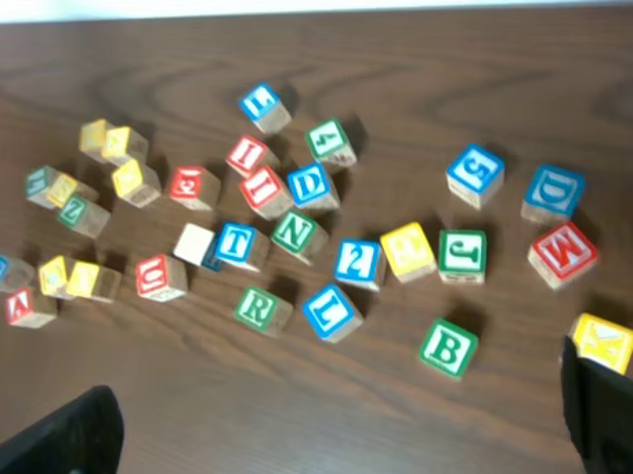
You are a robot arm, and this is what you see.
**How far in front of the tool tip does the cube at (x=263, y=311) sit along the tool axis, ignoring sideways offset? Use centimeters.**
That'd be 21.7 centimeters.

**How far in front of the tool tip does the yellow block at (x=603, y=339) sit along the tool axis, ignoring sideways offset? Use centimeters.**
That'd be 14.7 centimeters.

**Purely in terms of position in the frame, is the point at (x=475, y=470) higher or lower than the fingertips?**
In the frame, the point at (x=475, y=470) appears lower than the fingertips.

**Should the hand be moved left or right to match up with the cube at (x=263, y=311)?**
I'm going with left.

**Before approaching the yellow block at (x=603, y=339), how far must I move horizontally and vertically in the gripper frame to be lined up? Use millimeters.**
Shift 163 millimeters right and 89 millimeters down.

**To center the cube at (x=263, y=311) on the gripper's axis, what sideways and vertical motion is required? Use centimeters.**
The gripper should go 5.0 centimeters left and 11.5 centimeters down.

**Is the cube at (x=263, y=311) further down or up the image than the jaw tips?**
The cube at (x=263, y=311) is further up in the image.

